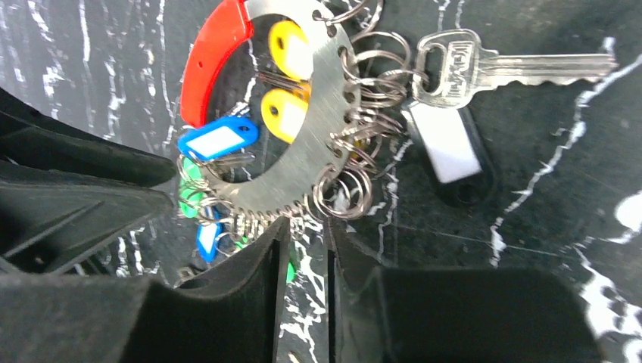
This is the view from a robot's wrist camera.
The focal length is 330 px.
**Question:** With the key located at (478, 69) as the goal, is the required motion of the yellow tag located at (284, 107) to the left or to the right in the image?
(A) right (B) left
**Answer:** (A) right

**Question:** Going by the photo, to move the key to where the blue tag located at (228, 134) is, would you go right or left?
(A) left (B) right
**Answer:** (A) left

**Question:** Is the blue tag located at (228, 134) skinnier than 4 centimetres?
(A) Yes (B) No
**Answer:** (A) Yes

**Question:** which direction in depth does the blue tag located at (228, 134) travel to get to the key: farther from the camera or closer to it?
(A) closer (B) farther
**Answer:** (A) closer

